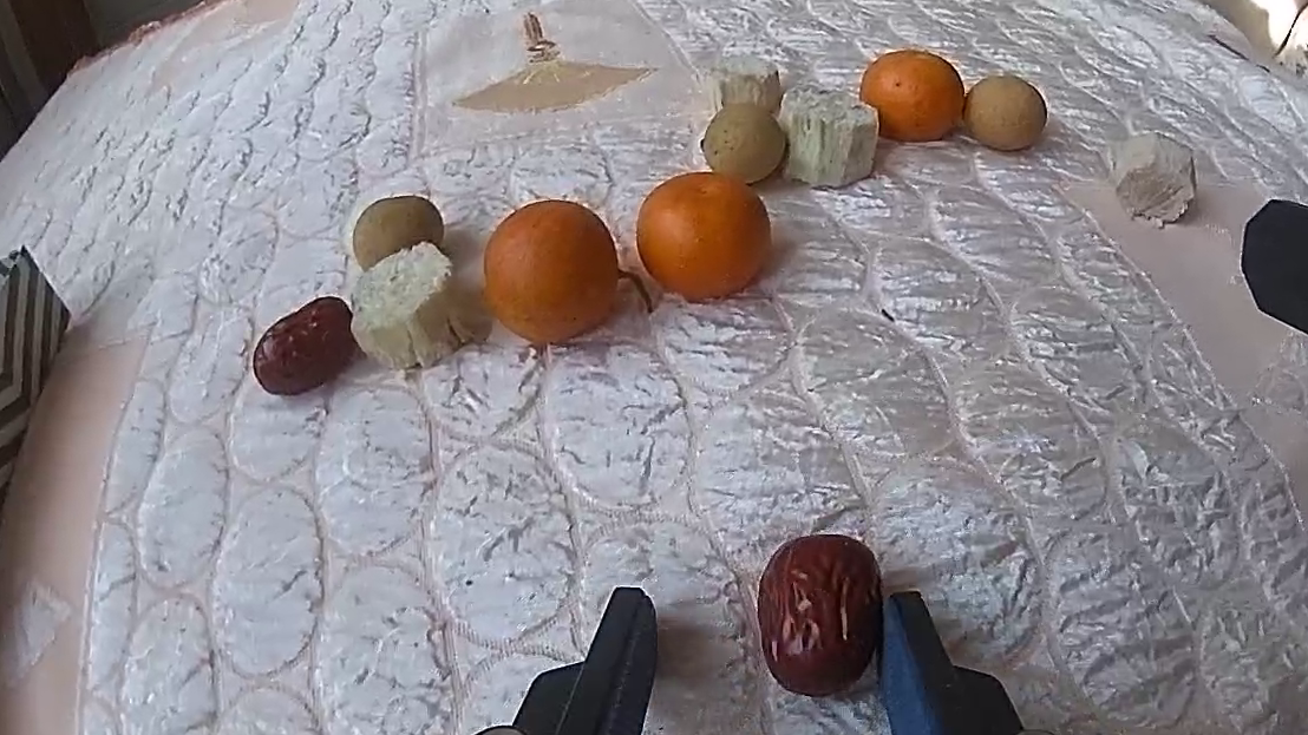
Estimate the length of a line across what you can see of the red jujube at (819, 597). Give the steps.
True span ≈ 2.7 cm
Endpoints: (813, 696), (823, 534)
Apparent span = √((823 − 813)² + (696 − 534)²) = 162 px
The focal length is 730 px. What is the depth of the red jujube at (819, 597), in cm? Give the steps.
Depth = focal length × true span / apparent span = 730 × 2.7 / 162 = 12.2 cm
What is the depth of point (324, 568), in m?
0.129
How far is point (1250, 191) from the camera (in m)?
0.223
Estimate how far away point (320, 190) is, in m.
0.202
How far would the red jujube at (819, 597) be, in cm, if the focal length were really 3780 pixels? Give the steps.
Depth = focal length × true span / apparent span = 3780 × 2.7 / 162 = 63.0 cm
